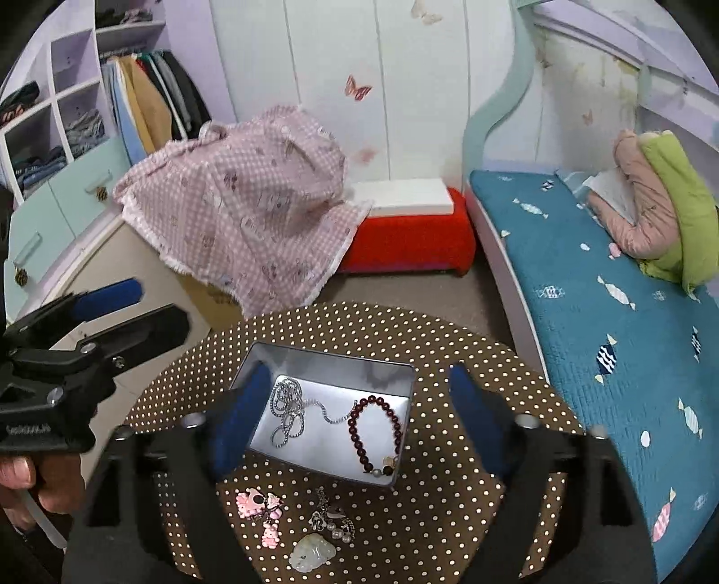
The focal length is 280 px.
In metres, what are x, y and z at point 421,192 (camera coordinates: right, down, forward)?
(0.285, -0.460, 1.199)

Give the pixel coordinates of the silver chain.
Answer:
(287, 410)

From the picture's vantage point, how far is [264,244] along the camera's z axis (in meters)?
0.787

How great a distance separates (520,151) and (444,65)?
57.5 cm

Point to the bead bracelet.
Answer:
(375, 431)

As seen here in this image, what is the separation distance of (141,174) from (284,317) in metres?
0.895

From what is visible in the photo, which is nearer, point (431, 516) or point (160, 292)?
point (431, 516)

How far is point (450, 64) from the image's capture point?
0.868 meters

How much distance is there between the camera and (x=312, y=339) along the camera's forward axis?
312 millimetres

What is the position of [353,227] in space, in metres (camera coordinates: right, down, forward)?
(-0.023, -0.274, 1.144)

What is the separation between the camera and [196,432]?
65mm

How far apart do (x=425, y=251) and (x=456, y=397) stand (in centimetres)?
116.7

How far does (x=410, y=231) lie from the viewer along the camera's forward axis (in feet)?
3.760

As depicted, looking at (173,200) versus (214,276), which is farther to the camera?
(214,276)

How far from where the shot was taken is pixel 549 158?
1088 millimetres

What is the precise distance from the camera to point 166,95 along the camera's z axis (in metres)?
0.716

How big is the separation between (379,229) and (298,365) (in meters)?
0.974

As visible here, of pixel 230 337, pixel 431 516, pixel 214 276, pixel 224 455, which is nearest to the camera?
pixel 224 455

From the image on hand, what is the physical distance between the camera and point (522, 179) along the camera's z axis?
1111mm
